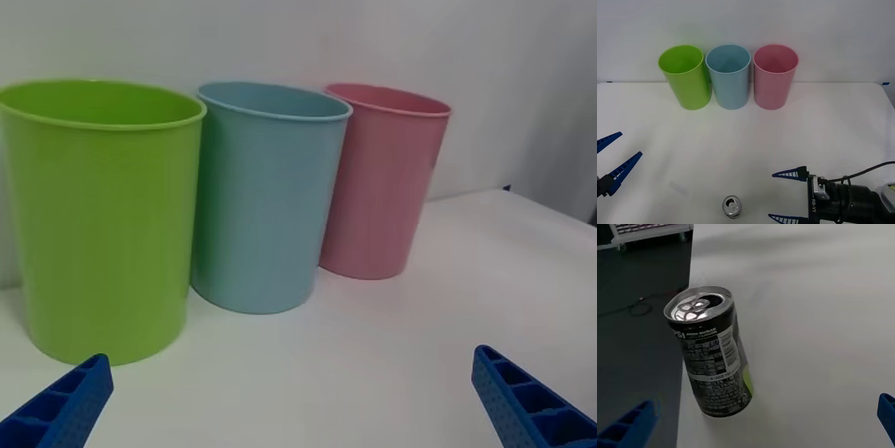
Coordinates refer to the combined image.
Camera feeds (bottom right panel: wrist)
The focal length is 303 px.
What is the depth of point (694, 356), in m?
0.220
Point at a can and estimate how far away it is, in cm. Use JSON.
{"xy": [712, 353], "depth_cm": 22.0}
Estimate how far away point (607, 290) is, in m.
2.569
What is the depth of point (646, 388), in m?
1.503
